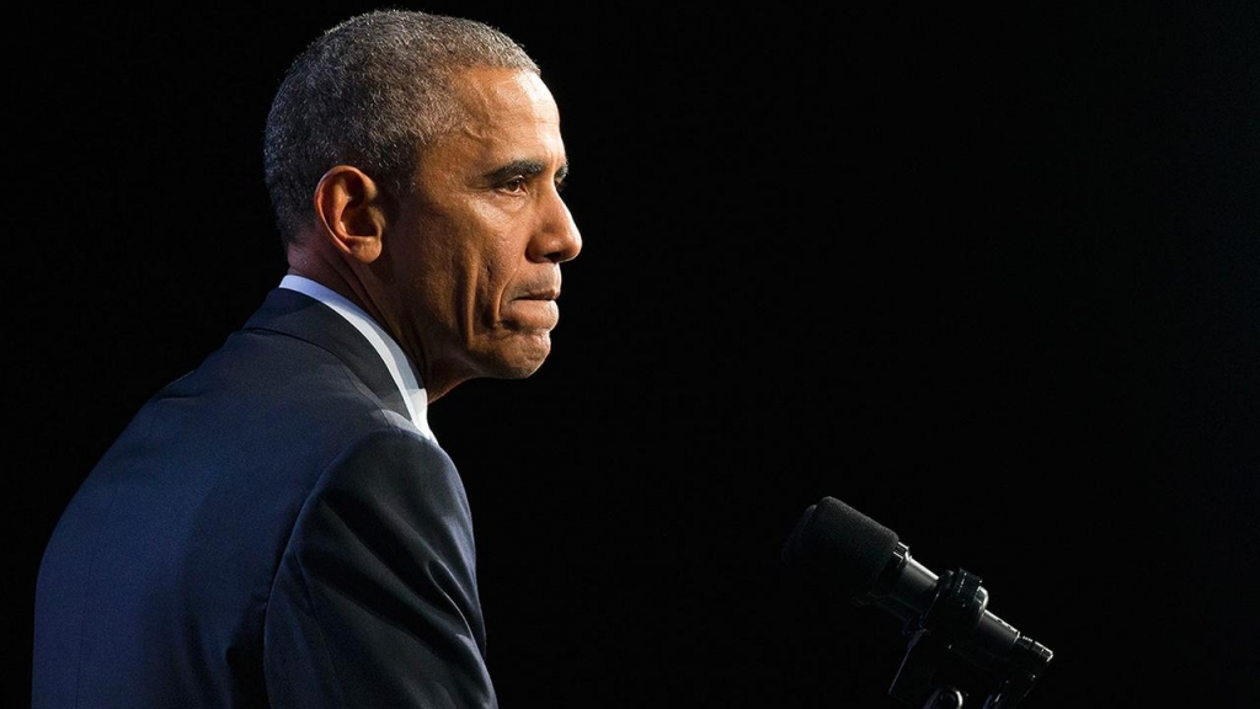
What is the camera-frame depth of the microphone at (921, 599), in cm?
685.7
